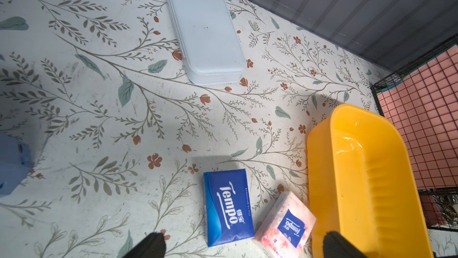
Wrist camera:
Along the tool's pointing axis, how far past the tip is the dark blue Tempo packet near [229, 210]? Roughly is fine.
Still 7 centimeters.

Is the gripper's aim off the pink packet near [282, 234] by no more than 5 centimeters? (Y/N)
N

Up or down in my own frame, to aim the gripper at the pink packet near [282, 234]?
In the end effector's frame, the vertical direction toward the pink packet near [282, 234] is down.

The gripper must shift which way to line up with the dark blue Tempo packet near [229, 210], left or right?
For the dark blue Tempo packet near [229, 210], it's left.

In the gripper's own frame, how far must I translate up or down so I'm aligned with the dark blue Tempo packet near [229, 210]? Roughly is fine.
The up/down move of the end effector in its own frame that lines it up with the dark blue Tempo packet near [229, 210] is 6 centimeters down.

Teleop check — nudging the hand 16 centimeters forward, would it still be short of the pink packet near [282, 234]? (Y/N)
N

